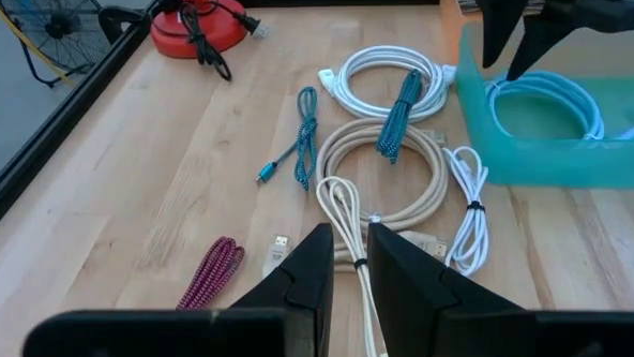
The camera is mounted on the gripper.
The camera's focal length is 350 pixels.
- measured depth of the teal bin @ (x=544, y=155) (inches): 11.2
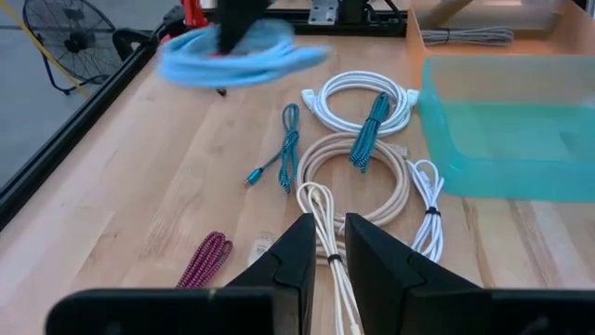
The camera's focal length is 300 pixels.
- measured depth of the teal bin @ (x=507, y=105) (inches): 16.5
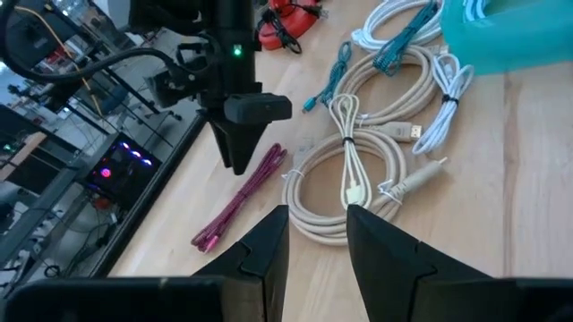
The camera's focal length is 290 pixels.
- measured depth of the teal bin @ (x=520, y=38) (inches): 9.8
